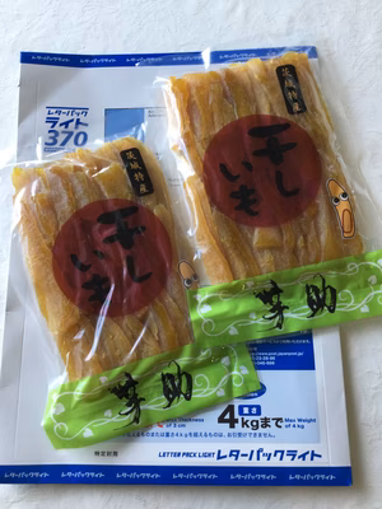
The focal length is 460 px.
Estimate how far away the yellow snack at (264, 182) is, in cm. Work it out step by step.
Opposite edges: (238, 63), (284, 270)
Physical size ≈ 16.2 cm
Size in pixels = √((284 − 238)² + (270 − 63)²) = 212 px
Depth = focal length × physical size / size in pixels = 460 × 16.2 / 212 = 35.2 cm
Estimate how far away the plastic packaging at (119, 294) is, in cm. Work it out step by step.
Opposite edges: (72, 153), (157, 424)
Physical size ≈ 20.7 cm
Size in pixels = √((157 − 72)² + (424 − 153)²) = 284 px
Depth = focal length × physical size / size in pixels = 460 × 20.7 / 284 = 33.5 cm
